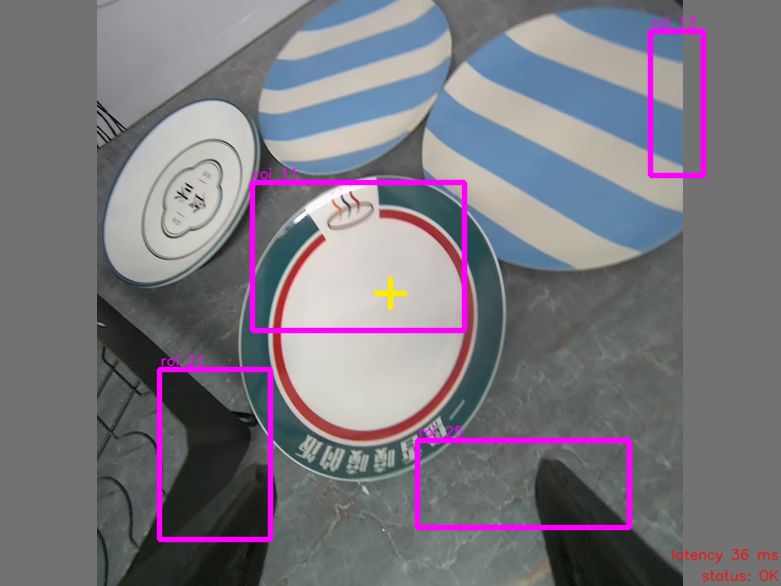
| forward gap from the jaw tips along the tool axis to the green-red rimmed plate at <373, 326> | 15 centimetres |
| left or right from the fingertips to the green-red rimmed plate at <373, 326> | Left |
